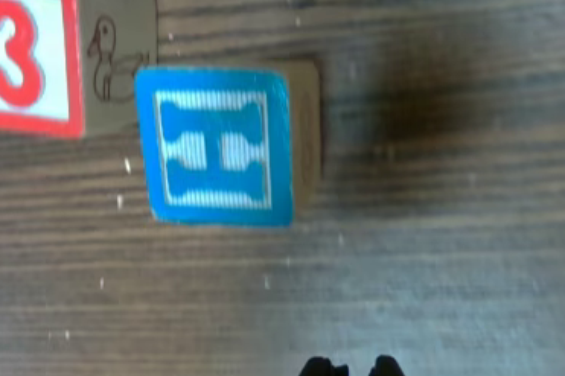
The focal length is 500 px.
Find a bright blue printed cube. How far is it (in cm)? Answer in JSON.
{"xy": [227, 117], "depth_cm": 9.1}
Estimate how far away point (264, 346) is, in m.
0.143
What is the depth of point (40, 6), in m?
0.090
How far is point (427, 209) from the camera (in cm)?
12.3
